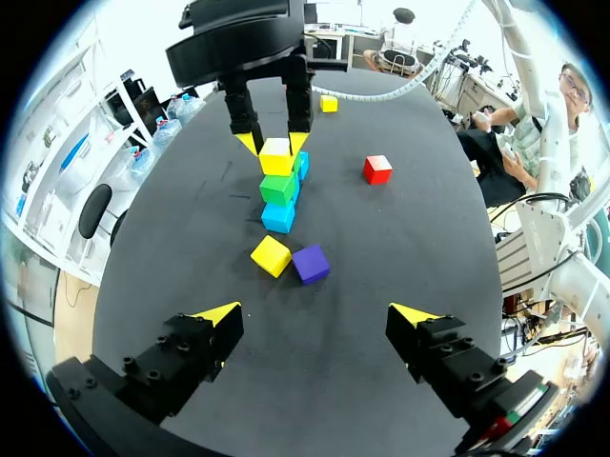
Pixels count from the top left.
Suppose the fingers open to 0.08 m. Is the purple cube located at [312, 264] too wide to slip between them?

Nope.

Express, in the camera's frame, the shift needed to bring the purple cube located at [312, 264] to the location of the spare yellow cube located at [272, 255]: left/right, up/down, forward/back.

Left by 0.041 m, then up by 0.008 m, then forward by 0.003 m.

